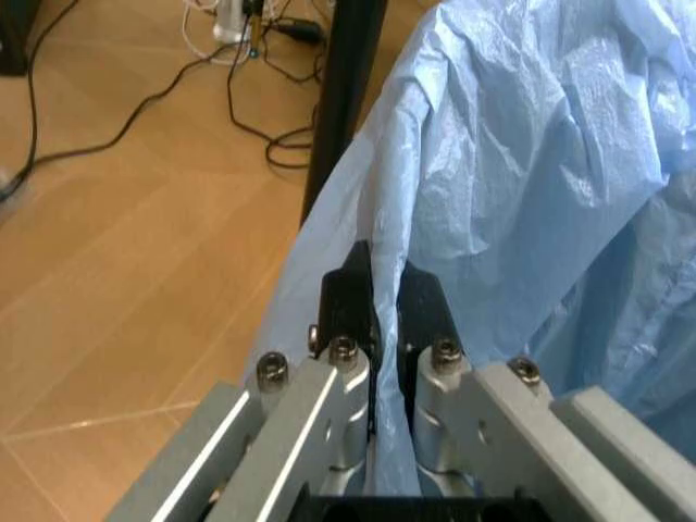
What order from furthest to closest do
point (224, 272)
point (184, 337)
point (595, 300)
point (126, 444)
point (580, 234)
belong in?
point (224, 272) > point (184, 337) > point (126, 444) > point (595, 300) > point (580, 234)

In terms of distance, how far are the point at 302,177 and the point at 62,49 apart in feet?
2.179

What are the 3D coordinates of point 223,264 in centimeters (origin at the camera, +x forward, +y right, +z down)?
(66.6, -23.4, -0.1)

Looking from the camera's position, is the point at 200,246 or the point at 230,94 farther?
the point at 230,94

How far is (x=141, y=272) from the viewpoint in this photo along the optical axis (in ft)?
2.042

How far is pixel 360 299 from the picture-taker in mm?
96

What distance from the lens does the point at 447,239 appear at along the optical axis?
0.137m

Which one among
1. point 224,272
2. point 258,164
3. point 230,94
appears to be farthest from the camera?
point 230,94

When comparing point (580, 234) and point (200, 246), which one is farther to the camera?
point (200, 246)

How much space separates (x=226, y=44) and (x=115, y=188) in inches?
20.28

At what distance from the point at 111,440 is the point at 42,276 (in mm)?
264

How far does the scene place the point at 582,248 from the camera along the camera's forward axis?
137 mm

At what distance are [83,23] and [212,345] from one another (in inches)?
33.35

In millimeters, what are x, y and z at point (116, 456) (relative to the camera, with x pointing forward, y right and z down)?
(481, -318, 197)

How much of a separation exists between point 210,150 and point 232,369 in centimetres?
42.0

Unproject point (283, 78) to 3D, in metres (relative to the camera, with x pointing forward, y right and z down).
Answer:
(1.011, -0.184, -0.403)

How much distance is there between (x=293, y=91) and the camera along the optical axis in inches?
38.94

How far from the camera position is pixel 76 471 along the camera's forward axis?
46.4 centimetres

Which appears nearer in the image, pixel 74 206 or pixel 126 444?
pixel 126 444

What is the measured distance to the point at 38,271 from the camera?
585mm

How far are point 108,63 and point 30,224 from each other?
1.381 ft

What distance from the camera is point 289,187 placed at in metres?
0.802

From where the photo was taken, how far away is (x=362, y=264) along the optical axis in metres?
0.105
